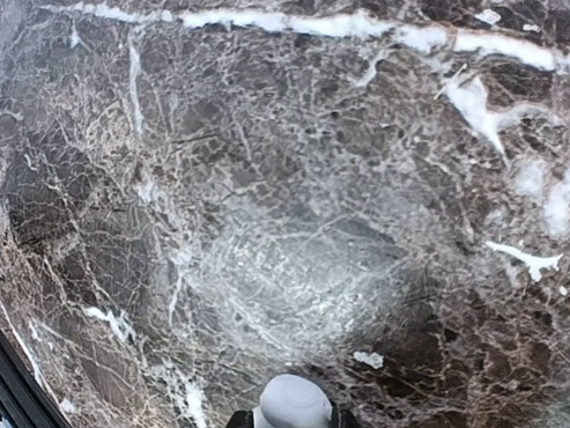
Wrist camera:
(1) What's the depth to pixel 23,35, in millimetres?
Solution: 163 millimetres
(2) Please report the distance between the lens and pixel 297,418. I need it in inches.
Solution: 3.7 inches
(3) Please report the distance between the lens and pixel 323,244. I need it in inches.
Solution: 3.9 inches
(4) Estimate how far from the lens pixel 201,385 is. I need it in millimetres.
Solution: 120 millimetres
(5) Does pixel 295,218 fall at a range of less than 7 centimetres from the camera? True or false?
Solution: false
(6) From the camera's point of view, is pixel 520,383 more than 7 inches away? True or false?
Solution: false
